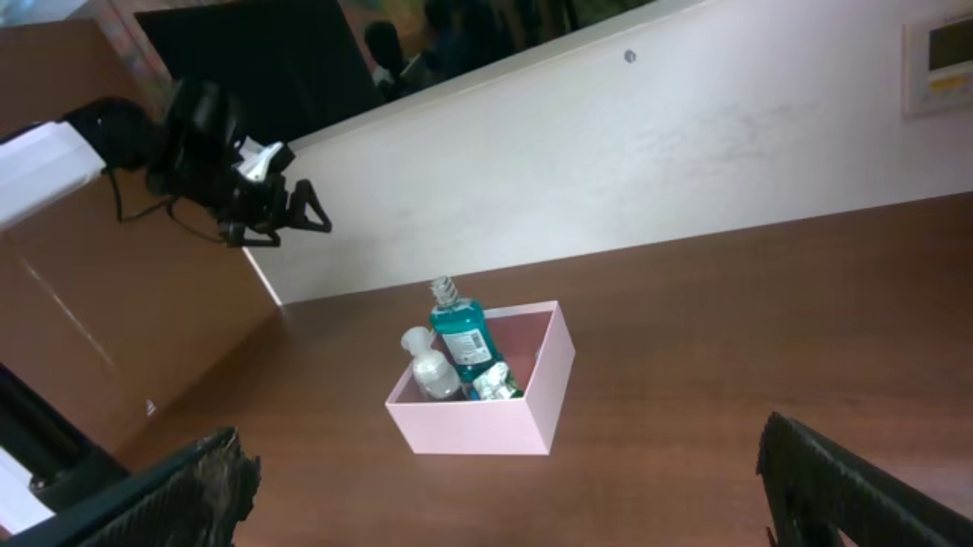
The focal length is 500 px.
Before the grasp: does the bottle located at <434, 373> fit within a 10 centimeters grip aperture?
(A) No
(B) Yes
B
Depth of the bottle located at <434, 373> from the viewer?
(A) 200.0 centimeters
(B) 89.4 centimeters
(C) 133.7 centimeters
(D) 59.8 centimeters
D
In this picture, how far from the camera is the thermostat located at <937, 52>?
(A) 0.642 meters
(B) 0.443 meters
A
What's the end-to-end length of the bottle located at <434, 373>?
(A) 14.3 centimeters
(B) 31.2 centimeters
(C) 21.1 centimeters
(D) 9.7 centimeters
D
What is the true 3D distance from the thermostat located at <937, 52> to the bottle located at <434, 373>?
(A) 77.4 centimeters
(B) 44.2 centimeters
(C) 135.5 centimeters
A
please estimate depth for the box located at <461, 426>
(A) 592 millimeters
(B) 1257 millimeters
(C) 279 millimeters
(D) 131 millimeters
A
